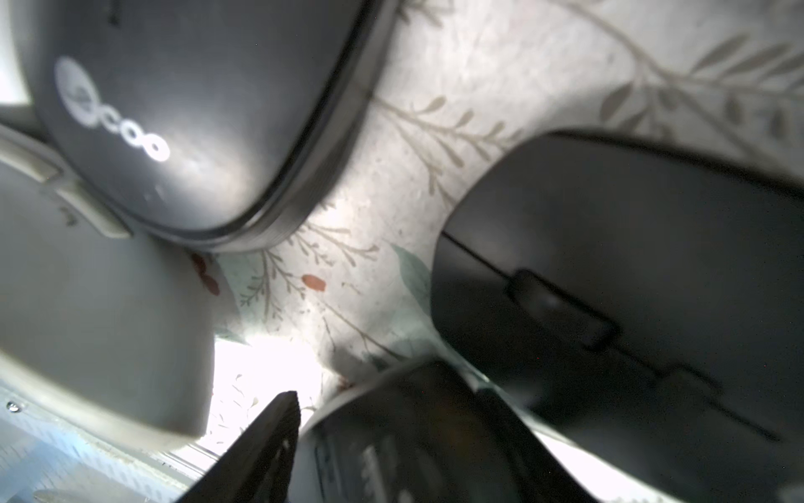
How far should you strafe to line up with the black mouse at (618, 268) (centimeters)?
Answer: right by 3.6 centimeters
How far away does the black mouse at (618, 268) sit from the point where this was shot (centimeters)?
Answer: approx. 4.5 centimeters
